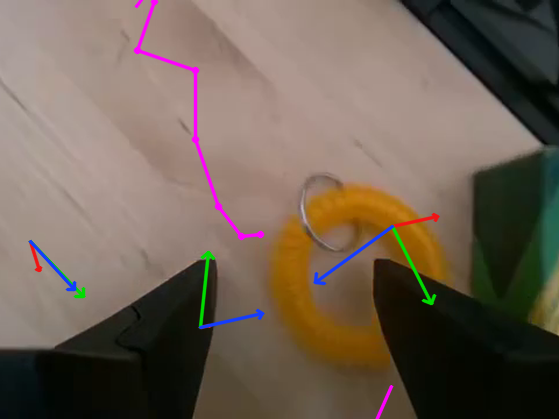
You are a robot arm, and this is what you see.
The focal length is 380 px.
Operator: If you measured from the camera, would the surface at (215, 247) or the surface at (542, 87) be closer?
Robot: surface at (215, 247)
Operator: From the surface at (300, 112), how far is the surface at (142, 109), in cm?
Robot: 4.7
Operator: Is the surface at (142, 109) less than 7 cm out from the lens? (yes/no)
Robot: No
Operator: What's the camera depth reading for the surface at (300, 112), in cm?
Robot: 11.5
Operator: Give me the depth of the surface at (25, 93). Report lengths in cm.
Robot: 10.3
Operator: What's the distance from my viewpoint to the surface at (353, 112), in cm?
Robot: 11.8
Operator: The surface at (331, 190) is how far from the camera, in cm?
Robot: 11.3
